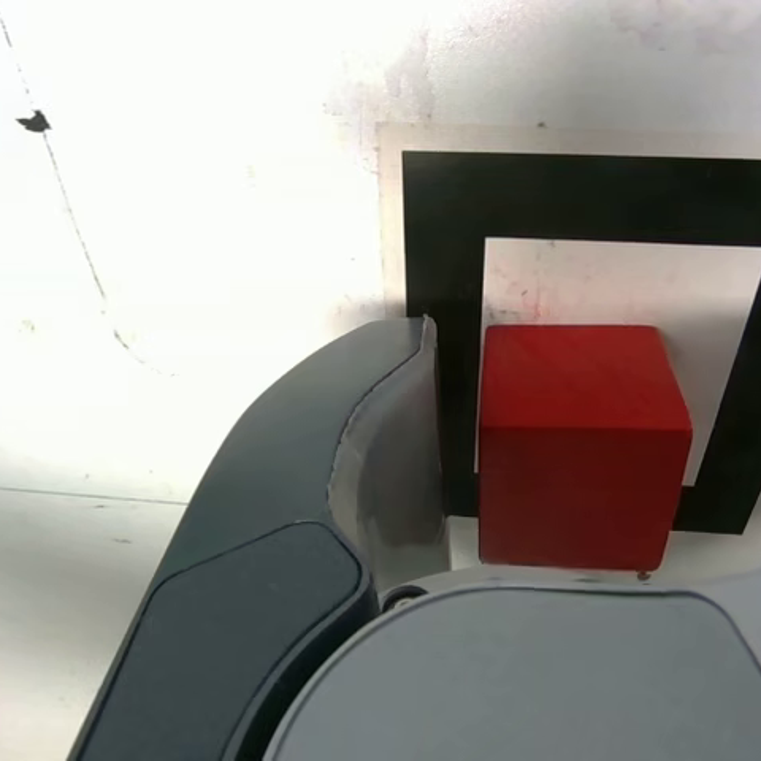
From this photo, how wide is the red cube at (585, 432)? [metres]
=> ~0.039 m
